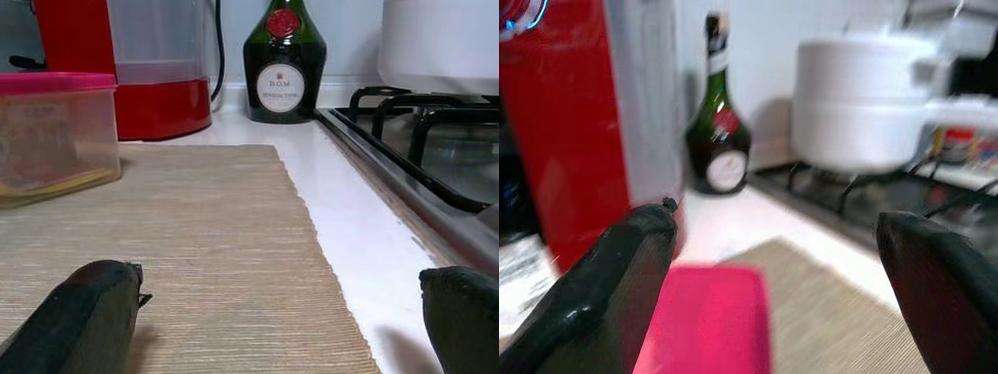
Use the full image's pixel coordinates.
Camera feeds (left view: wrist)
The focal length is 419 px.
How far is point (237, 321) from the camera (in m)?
0.129
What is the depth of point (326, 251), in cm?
18.1
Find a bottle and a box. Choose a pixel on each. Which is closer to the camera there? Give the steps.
Bottle: at (282, 60), depth ≈ 47.4 cm
Box: at (30, 137), depth ≈ 23.0 cm
Comparison: 23.0 < 47.4
Answer: box
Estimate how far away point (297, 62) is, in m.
0.475
